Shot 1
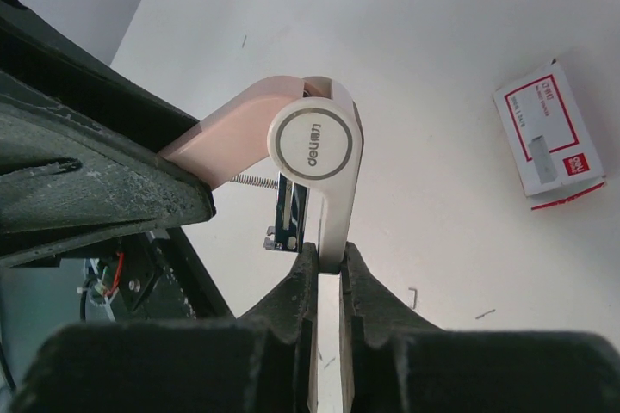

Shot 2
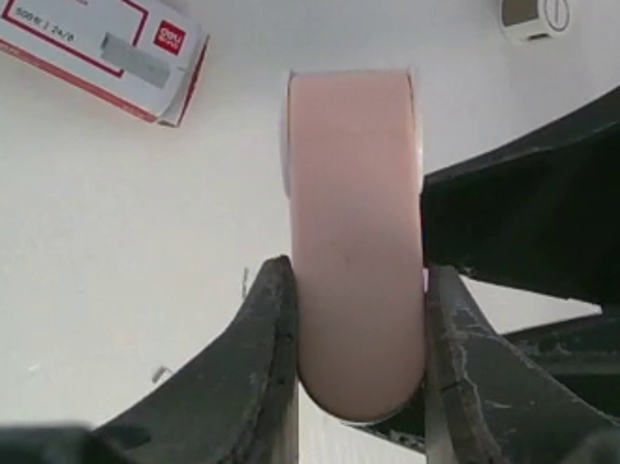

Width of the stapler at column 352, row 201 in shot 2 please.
Around 2.2cm, I'd say.
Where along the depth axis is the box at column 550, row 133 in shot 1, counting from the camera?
Around 20.0cm.
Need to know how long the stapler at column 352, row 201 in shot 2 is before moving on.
It's 6.0cm long.
